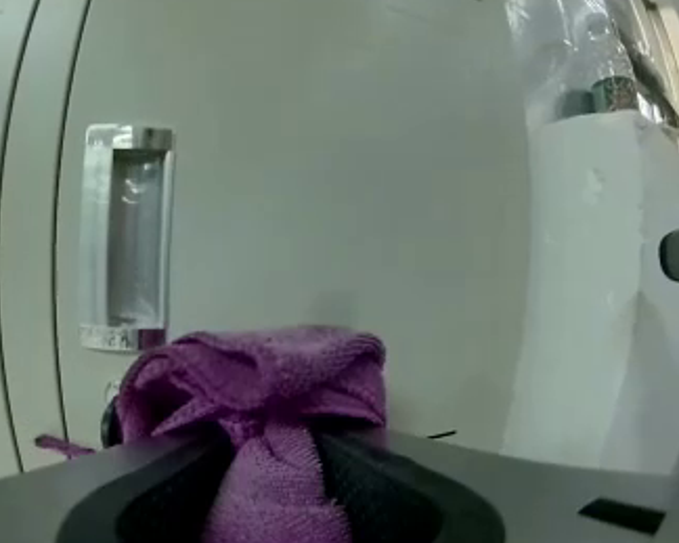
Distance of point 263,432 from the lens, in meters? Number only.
0.083
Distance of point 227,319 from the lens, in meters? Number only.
0.145
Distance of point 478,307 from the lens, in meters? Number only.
0.210
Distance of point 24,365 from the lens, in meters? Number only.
0.103
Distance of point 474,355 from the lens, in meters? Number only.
0.213
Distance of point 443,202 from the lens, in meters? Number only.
0.191
